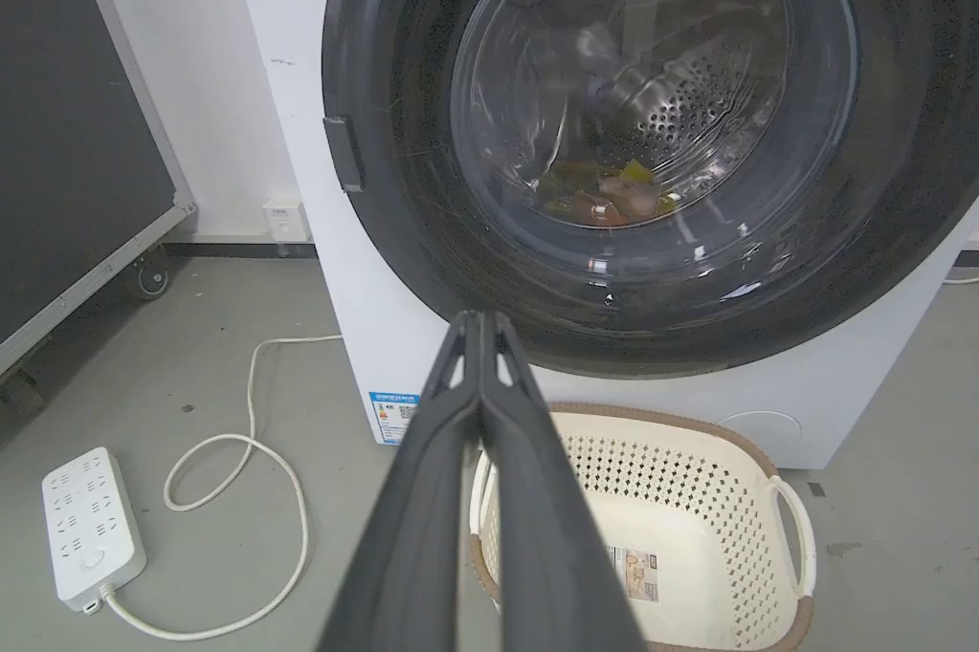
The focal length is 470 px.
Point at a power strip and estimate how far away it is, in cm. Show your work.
Location: (92, 526)
Endpoints: (49, 544), (133, 518)
Size in the image = sqrt((133 - 49)^2 + (544 - 518)^2) = 88 px
Actual size ≈ 11.4 cm
Depth = focal length * actual size / size in the image = 470 * 11.4 / 88 = 60.9 cm
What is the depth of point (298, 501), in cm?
66.0
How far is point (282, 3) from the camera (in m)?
0.354
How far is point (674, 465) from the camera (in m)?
0.571
